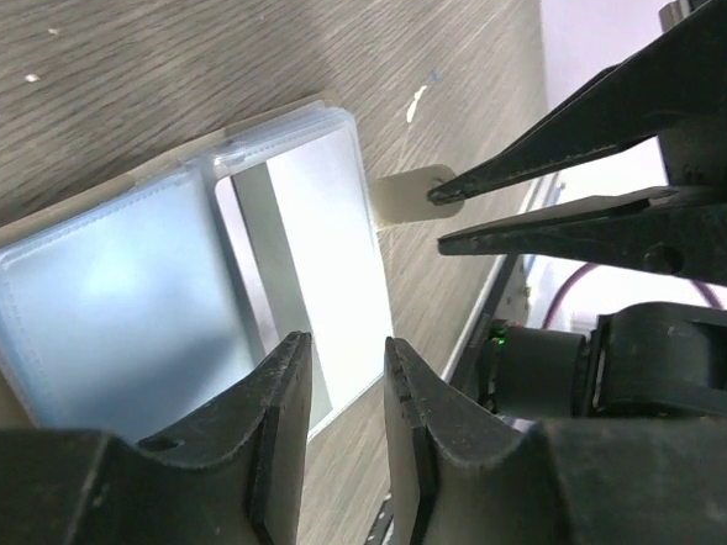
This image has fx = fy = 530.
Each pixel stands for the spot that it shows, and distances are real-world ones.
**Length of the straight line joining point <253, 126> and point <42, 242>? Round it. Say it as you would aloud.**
Eight centimetres

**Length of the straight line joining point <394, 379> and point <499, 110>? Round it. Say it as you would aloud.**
Thirty-two centimetres

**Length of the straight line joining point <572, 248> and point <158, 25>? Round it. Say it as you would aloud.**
Twelve centimetres

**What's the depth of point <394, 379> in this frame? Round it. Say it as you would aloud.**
Eleven centimetres

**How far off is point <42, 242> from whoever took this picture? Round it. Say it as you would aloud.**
Nine centimetres

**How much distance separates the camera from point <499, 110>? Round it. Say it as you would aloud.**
Thirty-eight centimetres

